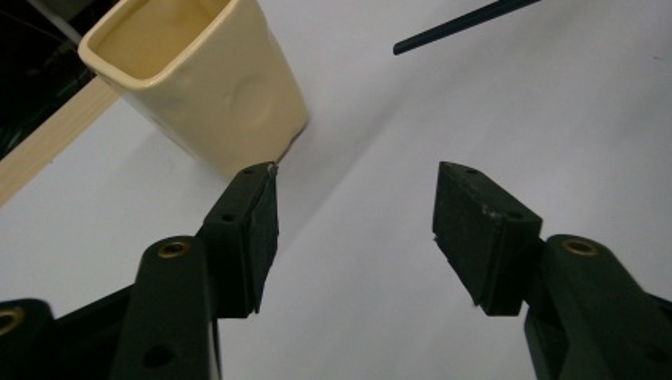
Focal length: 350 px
Query: So how far away from us is the spot at pixel 622,138 in this picture? Give it in inches.
Result: 8.1 inches.
Query: What is the distance between the camera and the spot at pixel 295,116? Give it in inches.
Result: 9.6 inches.
Query: How far away does the cup at 198,75 sit from the point where this was shot? Give it in inches.
Result: 6.6 inches.
Query: What's the depth of the spot at pixel 68,27 in this frame? Give it in inches.
Result: 49.9 inches.
Query: How far is the spot at pixel 189,182 beyond the spot at pixel 236,212 as seen from the camera? Give it in inches.
Result: 7.6 inches.
Query: Please compare the spot at pixel 428,138 and the spot at pixel 57,103 and say which is nearer to the camera.
Result: The spot at pixel 428,138.
Query: Estimate the true distance between the cup at 198,75 and the spot at pixel 428,138. Give it in inches.
Result: 5.9 inches.
